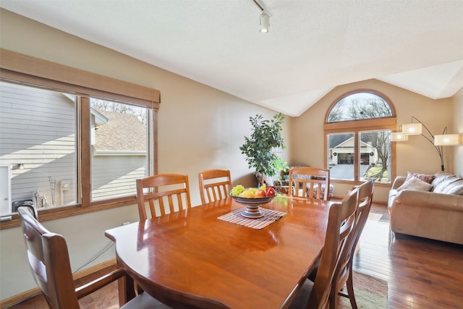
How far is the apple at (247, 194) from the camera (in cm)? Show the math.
Edge pixels: (239, 195), (254, 194)
Real size: about 10.4 cm
Size in pixels = sqrt((254 - 239)^2 + (195 - 194)^2) = 15 px
Focal length: about 210 px
Depth = focal length * real size / size in pixels = 210 * 10.4 / 15 = 145.6 cm
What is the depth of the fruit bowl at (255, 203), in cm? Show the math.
Edge pixels: (229, 193), (275, 197)
Real size: about 31.2 cm
Size in pixels = sqrt((275 - 229)^2 + (197 - 193)^2) = 46 px
Depth = focal length * real size / size in pixels = 210 * 31.2 / 46 = 142.4 cm
